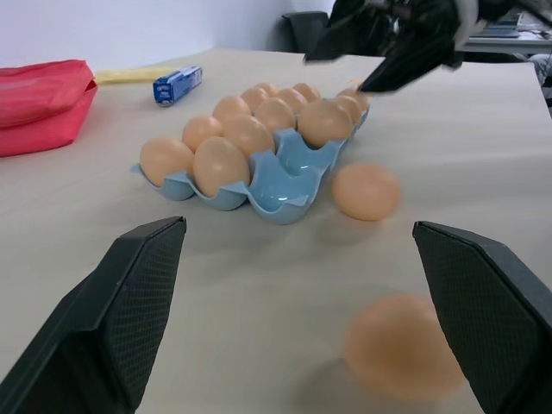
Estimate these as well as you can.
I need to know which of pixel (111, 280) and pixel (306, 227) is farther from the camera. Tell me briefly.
I'd go with pixel (306, 227).

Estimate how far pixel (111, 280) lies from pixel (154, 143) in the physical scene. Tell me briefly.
roughly 207 mm

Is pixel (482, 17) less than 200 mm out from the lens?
No

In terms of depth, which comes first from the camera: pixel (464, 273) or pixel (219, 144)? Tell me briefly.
The closer one is pixel (464, 273).

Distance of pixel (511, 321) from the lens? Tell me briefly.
The depth is 61 mm.

